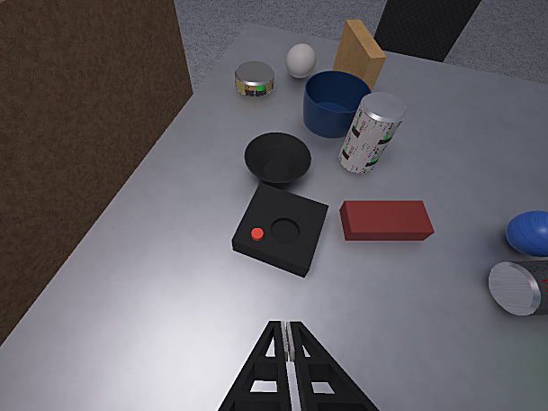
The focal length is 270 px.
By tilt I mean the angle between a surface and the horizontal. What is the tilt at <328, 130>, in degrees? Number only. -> 81
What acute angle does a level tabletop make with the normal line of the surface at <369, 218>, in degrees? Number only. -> 90
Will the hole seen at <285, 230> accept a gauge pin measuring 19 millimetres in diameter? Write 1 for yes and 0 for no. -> 1
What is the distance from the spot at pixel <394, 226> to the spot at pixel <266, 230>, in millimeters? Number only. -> 187
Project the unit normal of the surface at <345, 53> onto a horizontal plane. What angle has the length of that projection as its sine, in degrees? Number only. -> 90
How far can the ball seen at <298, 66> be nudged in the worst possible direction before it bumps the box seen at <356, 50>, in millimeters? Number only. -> 52
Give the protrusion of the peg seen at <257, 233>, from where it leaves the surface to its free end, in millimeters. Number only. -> 8
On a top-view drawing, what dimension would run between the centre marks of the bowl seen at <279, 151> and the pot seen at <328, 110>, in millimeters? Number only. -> 176
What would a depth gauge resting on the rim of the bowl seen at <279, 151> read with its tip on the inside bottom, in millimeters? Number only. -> 35
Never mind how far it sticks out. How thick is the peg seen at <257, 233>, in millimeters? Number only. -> 16
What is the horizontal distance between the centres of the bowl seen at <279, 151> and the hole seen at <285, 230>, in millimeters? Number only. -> 136
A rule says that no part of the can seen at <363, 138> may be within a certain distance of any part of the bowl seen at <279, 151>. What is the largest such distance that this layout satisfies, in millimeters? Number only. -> 63
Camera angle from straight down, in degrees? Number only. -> 32
